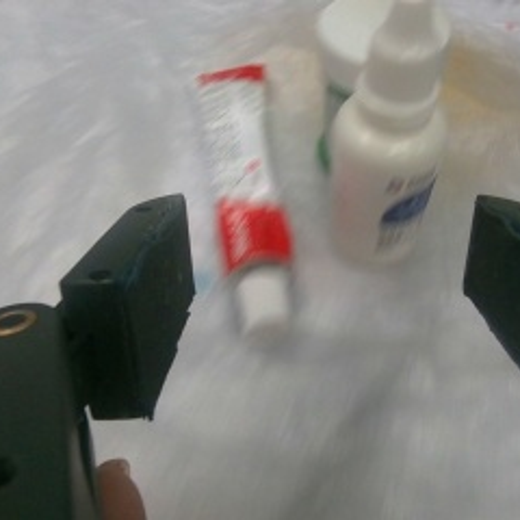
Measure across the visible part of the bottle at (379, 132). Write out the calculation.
Physical size ≈ 2.9 cm
Edge pixels: (332, 132), (445, 132)
Size in the image = 445 - 332 = 113 px
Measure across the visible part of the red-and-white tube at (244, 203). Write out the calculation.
Physical size ≈ 2.1 cm
Edge pixels: (216, 208), (278, 198)
Size in the image = sqrt((278 - 216)^2 + (208 - 198)^2) = 63 px
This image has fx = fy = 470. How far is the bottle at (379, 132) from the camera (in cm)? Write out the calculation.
Depth = focal length * physical size / size in the image = 470 * 2.9 / 113 = 12.1 cm
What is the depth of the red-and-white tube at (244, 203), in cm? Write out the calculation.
Depth = focal length * physical size / size in the image = 470 * 2.1 / 63 = 15.7 cm
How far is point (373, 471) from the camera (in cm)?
12.3
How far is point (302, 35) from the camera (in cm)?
22.3
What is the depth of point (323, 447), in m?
0.126
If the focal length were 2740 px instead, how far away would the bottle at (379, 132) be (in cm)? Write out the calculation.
Depth = focal length * physical size / size in the image = 2740 * 2.9 / 113 = 70.3 cm
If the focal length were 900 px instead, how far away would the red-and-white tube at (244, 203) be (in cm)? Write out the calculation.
Depth = focal length * physical size / size in the image = 900 * 2.1 / 63 = 30.0 cm
